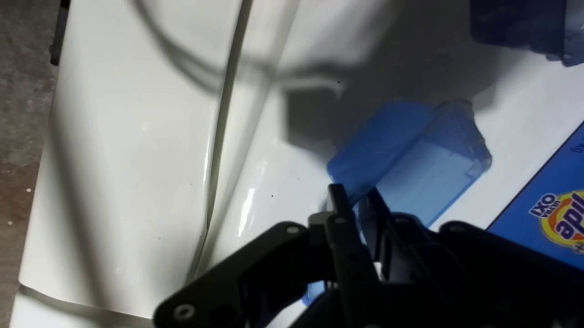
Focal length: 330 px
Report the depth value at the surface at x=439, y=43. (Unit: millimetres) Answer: 215 millimetres
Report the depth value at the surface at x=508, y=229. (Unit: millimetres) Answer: 276 millimetres
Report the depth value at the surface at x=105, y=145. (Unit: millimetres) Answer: 212 millimetres
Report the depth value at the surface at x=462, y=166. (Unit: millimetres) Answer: 166 millimetres
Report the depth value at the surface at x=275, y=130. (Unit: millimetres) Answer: 203 millimetres
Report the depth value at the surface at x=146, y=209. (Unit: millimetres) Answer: 225 millimetres
